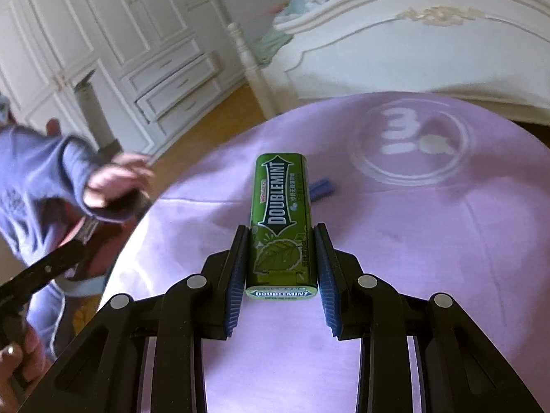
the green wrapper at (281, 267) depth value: 10 cm
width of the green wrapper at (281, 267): 3 cm
